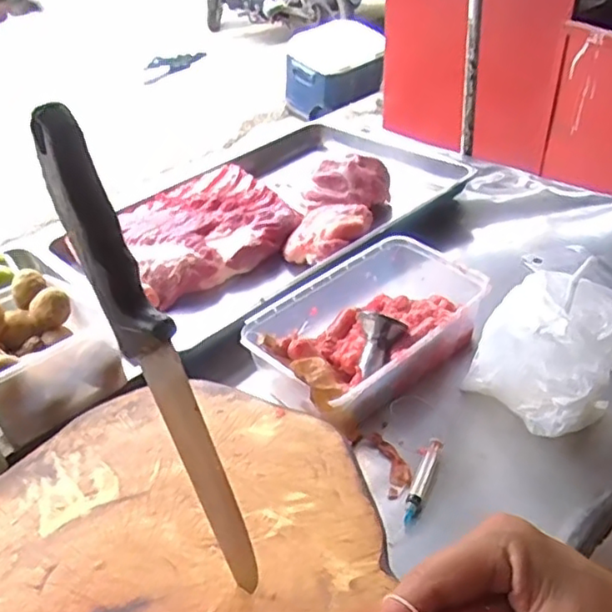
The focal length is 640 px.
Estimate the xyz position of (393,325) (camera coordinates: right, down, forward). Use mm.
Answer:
(90, 20, 655)

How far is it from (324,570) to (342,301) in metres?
0.39

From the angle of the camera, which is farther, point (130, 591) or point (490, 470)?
point (490, 470)

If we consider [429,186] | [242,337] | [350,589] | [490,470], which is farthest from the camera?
[429,186]

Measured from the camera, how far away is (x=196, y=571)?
0.44 meters

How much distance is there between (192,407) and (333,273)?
1.356 feet

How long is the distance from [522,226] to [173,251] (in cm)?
50.7

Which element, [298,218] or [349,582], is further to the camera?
[298,218]

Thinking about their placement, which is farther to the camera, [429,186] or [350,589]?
[429,186]

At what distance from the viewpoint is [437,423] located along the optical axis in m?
0.64

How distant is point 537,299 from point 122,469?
14.96 inches

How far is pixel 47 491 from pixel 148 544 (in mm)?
107

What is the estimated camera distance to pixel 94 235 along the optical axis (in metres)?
0.33

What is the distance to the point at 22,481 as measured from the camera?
0.52 m

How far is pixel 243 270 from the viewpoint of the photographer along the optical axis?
881 mm

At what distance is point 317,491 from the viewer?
0.48 m

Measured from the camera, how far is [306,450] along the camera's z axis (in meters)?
0.52

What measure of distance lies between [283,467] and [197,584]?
11.1cm

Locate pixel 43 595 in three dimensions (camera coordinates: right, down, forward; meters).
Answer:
(-0.178, 0.197, 0.431)

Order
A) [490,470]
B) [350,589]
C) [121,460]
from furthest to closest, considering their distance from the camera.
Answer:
[490,470]
[121,460]
[350,589]

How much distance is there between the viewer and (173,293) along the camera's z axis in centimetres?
85.2

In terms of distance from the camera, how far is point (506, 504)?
1.866 feet

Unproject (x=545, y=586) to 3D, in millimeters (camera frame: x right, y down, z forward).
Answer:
(96, 112, 254)
